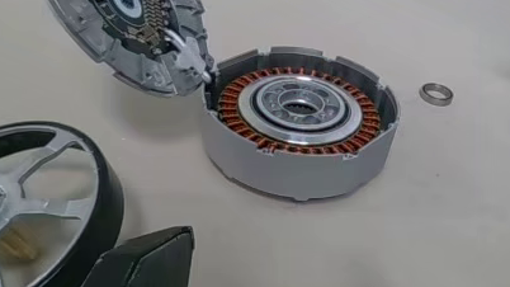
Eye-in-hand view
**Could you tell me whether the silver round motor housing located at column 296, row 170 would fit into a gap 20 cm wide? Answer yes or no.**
Yes

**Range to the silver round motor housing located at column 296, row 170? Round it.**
19 cm

